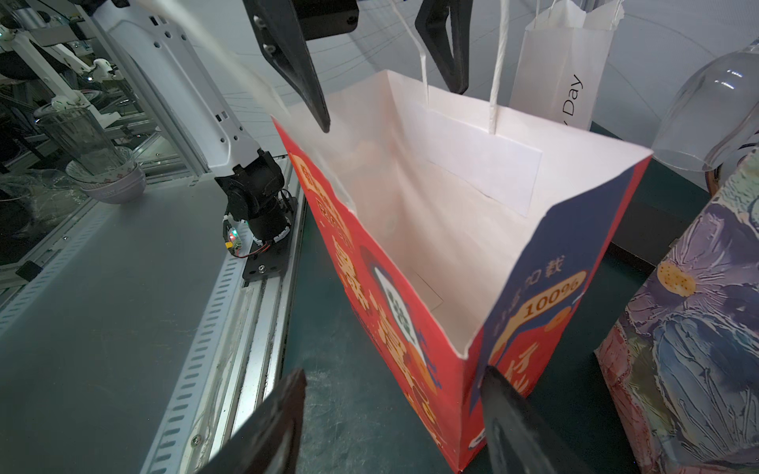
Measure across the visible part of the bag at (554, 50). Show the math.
Real size ≈ 9.0 cm
Edges: (523, 41), (604, 65)
Size in pixels = √((604 - 523)² + (65 - 41)²) = 84 px
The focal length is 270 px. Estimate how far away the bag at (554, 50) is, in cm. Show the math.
Depth = focal length · real size / size in pixels = 270 · 9.0 / 84 = 28.9 cm
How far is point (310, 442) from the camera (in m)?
0.282
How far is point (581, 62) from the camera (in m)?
0.301
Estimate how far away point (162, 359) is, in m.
0.362
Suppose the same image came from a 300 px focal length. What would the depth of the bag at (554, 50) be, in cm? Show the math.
Depth = focal length · real size / size in pixels = 300 · 9.0 / 84 = 32.1 cm
